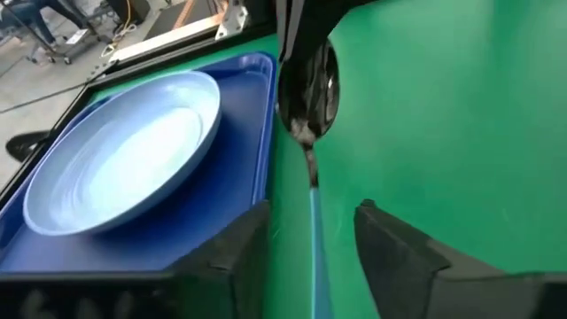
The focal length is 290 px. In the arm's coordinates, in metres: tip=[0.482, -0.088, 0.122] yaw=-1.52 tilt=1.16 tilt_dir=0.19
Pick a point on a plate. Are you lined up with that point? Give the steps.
Plate: at (128, 154)
Spot straight below the gripper: (349, 302)
Error right in the image ≈ -0.238 m
Error up in the image ≈ 0.190 m
Image right, in the arm's axes = (cos(yaw), sin(yaw)) = (cos(-1.52), sin(-1.52)) = (0.051, -0.999)
Image up, in the arm's axes = (-sin(yaw), cos(yaw)) = (0.999, 0.051)
Move = error right × image right + error up × image up = -0.238 × (0.051, -0.999) + 0.190 × (0.999, 0.051) = (0.178, 0.247) m
Target = tip + move = (0.482, -0.088) + (0.178, 0.247) = (0.660, 0.159) m
Distance to move = √(0.178² + 0.247²) = 0.304 m
Lined up (within 0.02 m)? 0.304 ≥ 0.02, so no
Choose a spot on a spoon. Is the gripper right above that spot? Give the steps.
Spoon: at (307, 85)
Spot straight below the gripper: (349, 302)
Error right in the image ≈ 0.004 m
Error up in the image ≈ 0.084 m
Image right, in the arm's axes = (cos(yaw), sin(yaw)) = (cos(-1.52), sin(-1.52)) = (0.051, -0.999)
Image up, in the arm's axes = (-sin(yaw), cos(yaw)) = (0.999, 0.051)
Move = error right × image right + error up × image up = 0.004 × (0.051, -0.999) + 0.084 × (0.999, 0.051) = (0.084, 0.000) m
Target = tip + move = (0.482, -0.088) + (0.084, 0.000) = (0.566, -0.088) m
Distance to move = √(0.084² + 0.000²) = 0.084 m
Lined up (within 0.02 m)? 0.084 ≥ 0.02, so no
